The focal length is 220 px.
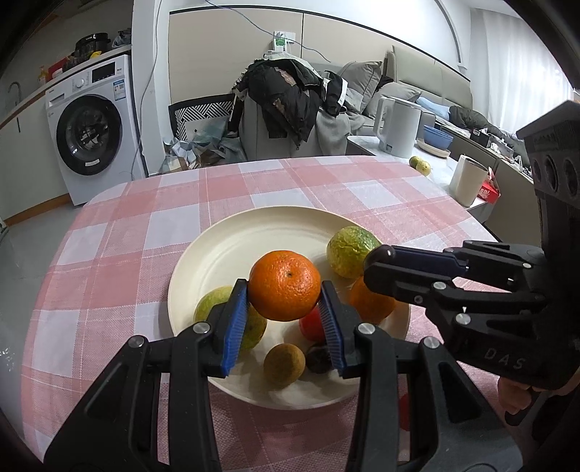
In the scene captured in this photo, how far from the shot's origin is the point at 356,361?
0.217 ft

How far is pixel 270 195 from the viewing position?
31.1 cm

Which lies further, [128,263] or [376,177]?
[376,177]

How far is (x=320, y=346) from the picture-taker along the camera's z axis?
0.427ft

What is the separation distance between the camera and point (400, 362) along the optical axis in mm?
62

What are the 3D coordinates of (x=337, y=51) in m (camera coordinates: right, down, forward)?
(0.453, -1.477, 1.399)

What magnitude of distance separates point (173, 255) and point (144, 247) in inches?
1.71

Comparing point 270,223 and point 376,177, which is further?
point 376,177

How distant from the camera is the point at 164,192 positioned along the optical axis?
0.31 meters

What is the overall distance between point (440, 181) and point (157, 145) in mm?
1375

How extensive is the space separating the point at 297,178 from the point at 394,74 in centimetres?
201.9

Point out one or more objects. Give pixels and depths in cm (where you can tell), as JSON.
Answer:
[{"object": "large orange", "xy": [284, 285], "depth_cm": 10.4}, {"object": "small brown round fruit", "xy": [284, 364], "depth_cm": 11.7}, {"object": "yellow-green fruit", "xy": [210, 304]}, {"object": "smooth cream plate", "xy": [232, 254], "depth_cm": 20.9}]

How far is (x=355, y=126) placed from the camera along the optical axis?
1115 millimetres

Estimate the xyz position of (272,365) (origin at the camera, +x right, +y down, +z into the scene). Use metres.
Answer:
(-0.007, 0.084, 0.117)

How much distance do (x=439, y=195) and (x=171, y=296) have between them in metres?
0.46

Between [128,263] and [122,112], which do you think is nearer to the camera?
[128,263]

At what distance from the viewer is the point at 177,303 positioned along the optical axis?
0.488ft

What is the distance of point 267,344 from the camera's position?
14.7 centimetres
